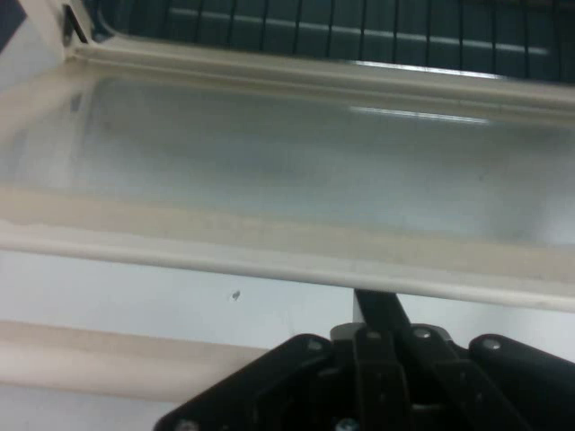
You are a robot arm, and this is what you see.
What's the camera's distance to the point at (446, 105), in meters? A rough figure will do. about 0.39m
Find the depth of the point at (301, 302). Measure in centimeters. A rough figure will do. about 36cm
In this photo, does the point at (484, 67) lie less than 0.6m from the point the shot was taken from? yes
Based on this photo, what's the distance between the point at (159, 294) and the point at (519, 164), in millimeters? about 269mm
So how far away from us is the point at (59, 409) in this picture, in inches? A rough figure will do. about 13in
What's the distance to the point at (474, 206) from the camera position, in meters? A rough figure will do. about 0.39m
